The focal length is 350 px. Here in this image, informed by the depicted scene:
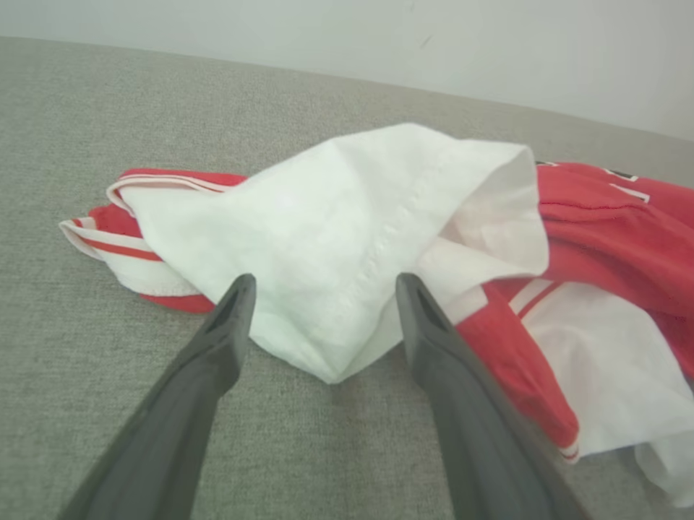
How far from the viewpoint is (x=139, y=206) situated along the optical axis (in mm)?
135

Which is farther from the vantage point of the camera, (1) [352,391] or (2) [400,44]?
(2) [400,44]

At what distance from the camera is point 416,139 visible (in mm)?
117

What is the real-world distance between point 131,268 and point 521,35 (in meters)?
0.565

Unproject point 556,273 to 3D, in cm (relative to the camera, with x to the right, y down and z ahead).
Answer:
(8.6, 0.6, 14.8)

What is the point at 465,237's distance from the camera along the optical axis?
12.0cm

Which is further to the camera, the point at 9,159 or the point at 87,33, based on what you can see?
the point at 87,33

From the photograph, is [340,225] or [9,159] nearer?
[340,225]

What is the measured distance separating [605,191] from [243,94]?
0.241 metres

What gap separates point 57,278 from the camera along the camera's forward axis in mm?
137

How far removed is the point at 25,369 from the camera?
115mm

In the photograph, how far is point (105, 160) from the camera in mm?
183

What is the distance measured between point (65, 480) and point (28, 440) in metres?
0.019

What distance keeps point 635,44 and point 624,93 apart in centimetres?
7.7

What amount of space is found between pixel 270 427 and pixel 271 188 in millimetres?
89

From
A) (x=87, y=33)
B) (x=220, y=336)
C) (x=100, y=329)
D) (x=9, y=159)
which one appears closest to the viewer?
(x=220, y=336)

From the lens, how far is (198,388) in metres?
0.069

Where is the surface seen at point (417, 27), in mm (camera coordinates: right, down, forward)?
(90, -300, 461)

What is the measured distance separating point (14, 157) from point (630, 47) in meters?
0.721

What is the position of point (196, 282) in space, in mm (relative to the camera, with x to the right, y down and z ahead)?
(-56, 9, 128)

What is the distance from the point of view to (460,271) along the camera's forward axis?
0.353 ft

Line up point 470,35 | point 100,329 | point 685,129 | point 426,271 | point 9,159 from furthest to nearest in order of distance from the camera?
point 685,129 → point 470,35 → point 9,159 → point 100,329 → point 426,271

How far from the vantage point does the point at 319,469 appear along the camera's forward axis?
124mm
